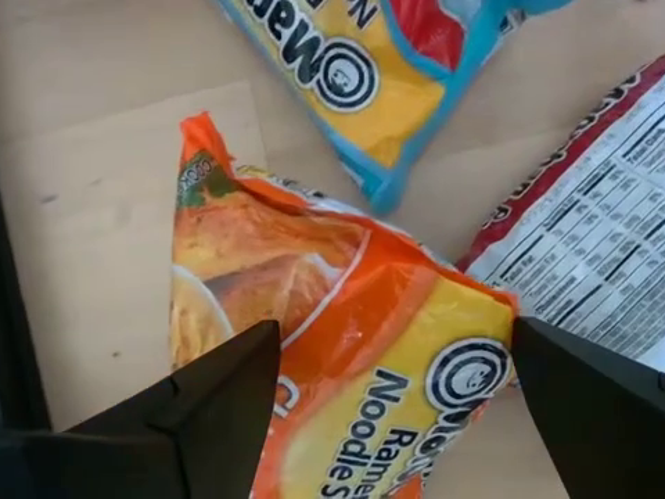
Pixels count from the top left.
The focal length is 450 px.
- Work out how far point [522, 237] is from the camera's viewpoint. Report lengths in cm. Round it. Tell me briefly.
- 13 centimeters from the camera.
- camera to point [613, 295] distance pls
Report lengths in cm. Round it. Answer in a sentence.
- It's about 12 centimeters away.
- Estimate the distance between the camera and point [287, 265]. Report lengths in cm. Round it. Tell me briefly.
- 11 centimeters.
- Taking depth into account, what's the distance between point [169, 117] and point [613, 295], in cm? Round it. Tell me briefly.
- approx 17 centimeters
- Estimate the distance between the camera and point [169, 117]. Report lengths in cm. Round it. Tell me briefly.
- Estimated at 18 centimeters.
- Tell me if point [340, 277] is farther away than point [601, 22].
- No
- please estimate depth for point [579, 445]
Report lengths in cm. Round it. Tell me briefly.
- 8 centimeters.
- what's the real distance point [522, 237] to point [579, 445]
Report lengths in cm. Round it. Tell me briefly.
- Around 7 centimeters, point to point.
